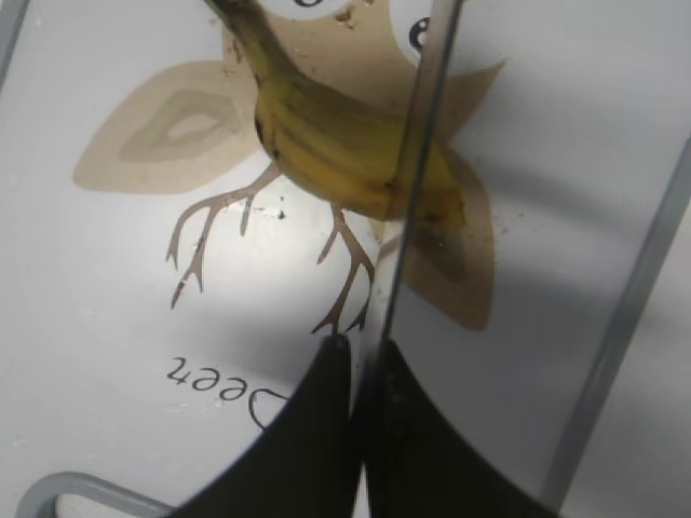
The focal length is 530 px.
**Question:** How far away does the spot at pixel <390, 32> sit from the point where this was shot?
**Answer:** 6.1 inches

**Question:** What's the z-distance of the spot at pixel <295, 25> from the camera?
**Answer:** 6.0 inches

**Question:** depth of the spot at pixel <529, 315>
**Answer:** 6.7 inches

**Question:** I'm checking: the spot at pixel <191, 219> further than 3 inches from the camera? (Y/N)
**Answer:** Y

